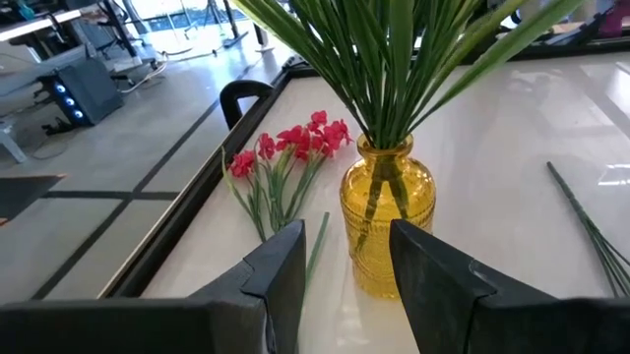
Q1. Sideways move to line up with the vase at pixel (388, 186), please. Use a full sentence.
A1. The left/right displacement of the vase at pixel (388, 186) relative to the tool tip is 3.1 centimeters to the right.

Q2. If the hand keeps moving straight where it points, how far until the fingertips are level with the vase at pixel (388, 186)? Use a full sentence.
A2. Counting only the direction the gripper points, the vase at pixel (388, 186) is ahead of the jaw tips by 8.1 centimeters.

